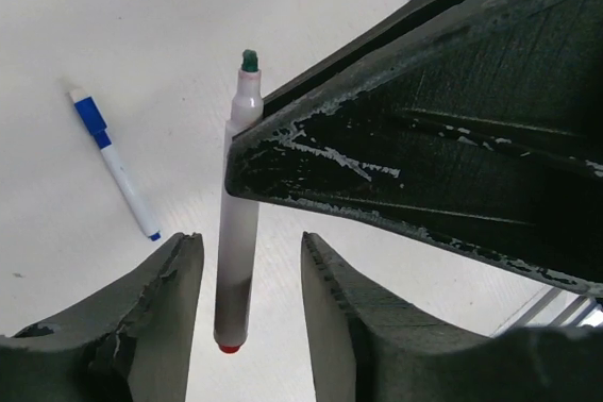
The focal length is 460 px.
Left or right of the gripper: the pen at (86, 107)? left
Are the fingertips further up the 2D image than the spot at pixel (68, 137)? no
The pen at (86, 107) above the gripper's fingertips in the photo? yes
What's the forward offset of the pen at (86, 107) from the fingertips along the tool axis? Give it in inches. 5.6 inches
